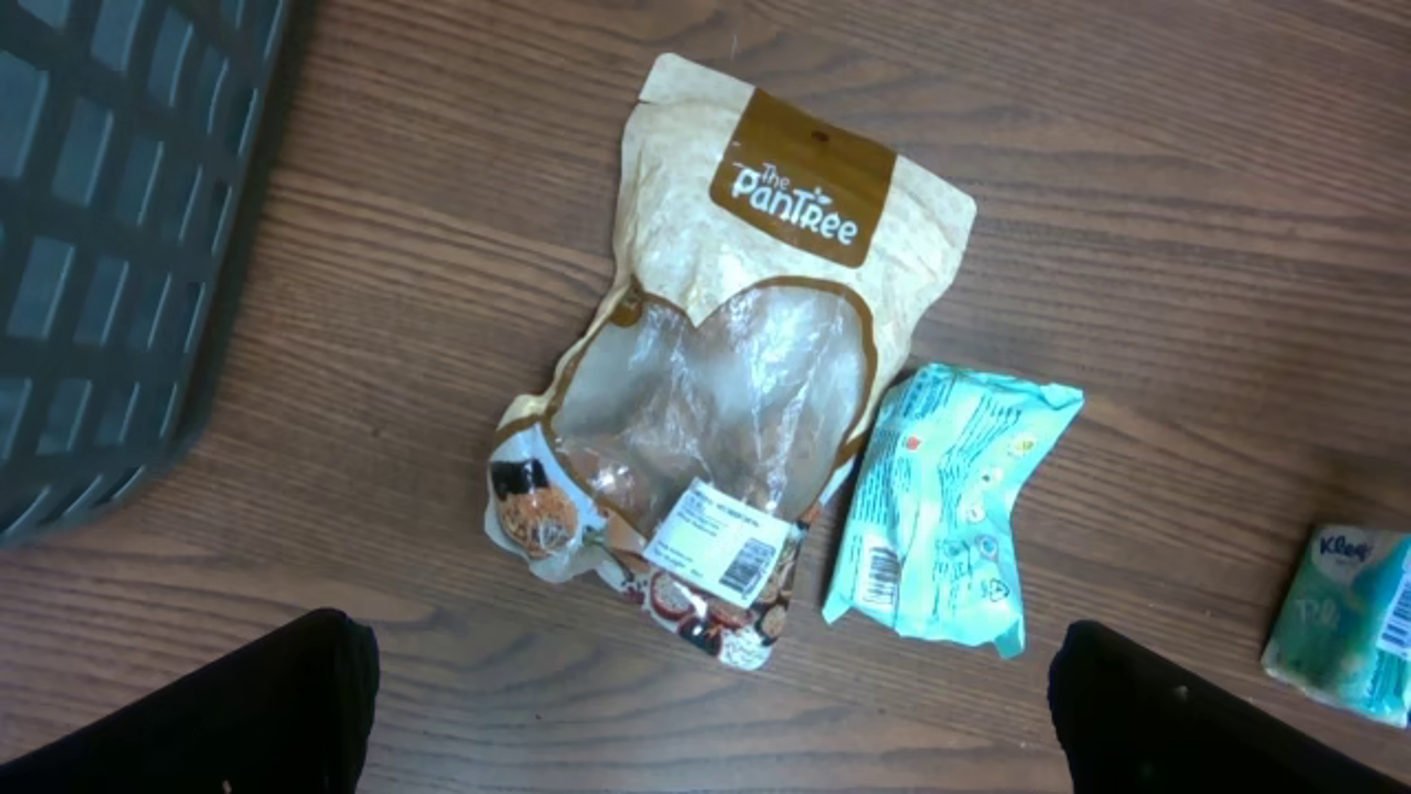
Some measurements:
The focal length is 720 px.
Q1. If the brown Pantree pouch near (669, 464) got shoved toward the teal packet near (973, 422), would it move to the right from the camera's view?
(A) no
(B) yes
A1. B

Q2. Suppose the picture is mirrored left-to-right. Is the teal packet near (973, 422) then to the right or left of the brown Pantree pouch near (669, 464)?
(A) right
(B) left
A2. B

